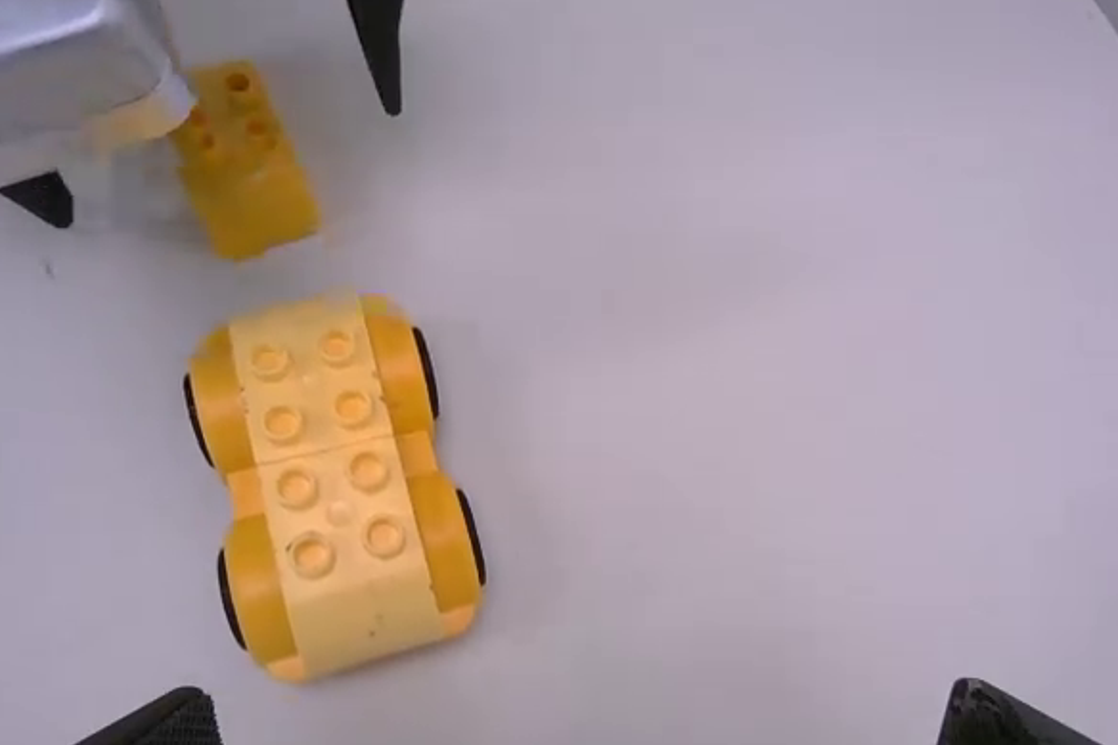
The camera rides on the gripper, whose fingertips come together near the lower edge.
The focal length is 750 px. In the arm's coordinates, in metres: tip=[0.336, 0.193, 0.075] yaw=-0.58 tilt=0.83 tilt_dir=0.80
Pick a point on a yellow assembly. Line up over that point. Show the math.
Yellow assembly: at (351, 565)
Where the gripper would land: (498, 730)
Error right in the picture ~ -0.038 m
Error up in the picture ~ 0.034 m
Picture right, in the arm's axes = (cos(yaw), sin(yaw)) = (cos(-0.58), sin(-0.58)) = (0.836, -0.548)
Picture up, in the arm's axes = (-sin(yaw), cos(yaw)) = (0.548, 0.836)
Move = error right * picture right + error up * picture up = -0.038 * (0.836, -0.548) + 0.034 * (0.548, 0.836) = (-0.013, 0.049) m
Goal = tip + move = (0.336, 0.193) + (-0.013, 0.049) = (0.323, 0.242) m
Length of the move = sqrt((-0.013)**2 + 0.049**2) = 0.051 m
Lined up to begin with (within 0.02 m)? 0.051 >= 0.02, so no
